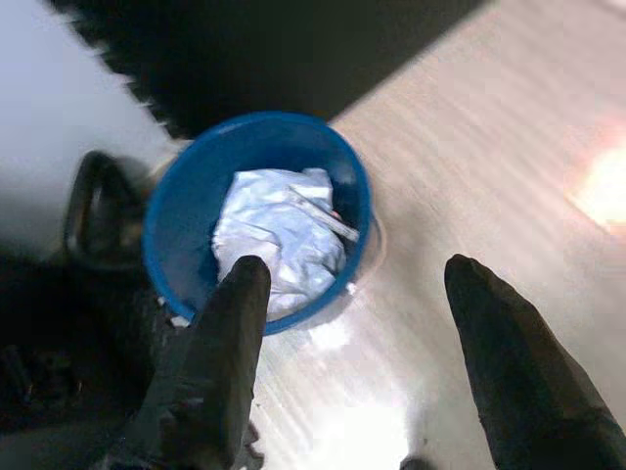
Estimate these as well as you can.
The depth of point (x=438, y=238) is 28.7 inches.
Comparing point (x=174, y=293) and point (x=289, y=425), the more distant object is point (x=289, y=425).
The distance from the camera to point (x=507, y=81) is 32.6 inches.
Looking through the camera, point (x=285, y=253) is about 25.1 inches away.
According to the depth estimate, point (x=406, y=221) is 29.6 inches from the camera.
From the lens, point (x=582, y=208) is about 27.7 inches away.
